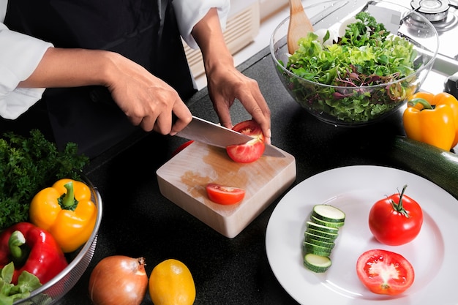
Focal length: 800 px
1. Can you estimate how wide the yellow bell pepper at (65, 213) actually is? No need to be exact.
8 cm
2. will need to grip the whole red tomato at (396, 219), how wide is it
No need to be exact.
7 cm
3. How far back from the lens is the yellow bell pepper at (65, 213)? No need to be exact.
102 cm
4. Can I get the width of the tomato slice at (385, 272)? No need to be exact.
7 cm
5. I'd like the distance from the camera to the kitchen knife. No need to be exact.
116 cm
